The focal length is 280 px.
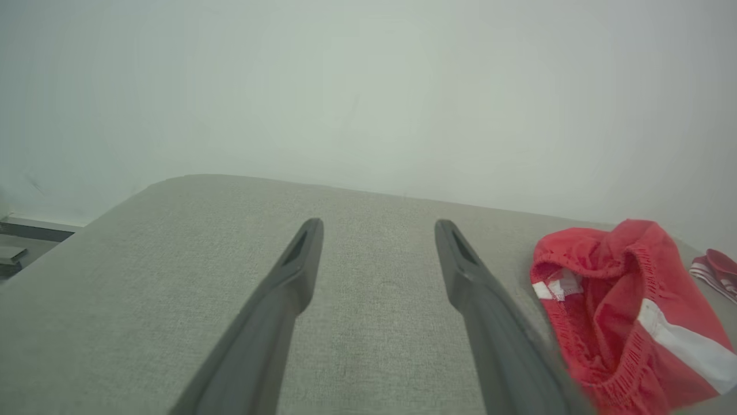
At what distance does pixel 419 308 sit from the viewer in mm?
268

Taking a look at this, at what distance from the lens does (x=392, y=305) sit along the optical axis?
267mm

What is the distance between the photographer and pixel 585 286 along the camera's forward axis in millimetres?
285

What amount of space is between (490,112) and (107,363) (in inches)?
28.40

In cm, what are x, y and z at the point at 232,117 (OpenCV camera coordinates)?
(-29.7, -22.1, 59.8)

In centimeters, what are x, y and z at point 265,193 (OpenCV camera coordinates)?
(-15.9, -3.9, 42.9)

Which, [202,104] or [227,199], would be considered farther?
[202,104]

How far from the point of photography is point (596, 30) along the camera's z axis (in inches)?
21.55

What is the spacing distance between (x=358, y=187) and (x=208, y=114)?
1.206 feet

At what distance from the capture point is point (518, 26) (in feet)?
1.780

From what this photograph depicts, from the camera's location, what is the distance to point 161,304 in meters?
0.234

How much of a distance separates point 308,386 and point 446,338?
12.3 centimetres

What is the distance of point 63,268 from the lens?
0.836 feet

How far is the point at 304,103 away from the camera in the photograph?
594mm

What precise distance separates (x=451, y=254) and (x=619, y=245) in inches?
11.64

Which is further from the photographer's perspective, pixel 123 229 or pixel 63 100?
pixel 63 100

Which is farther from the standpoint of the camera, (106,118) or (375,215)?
(106,118)

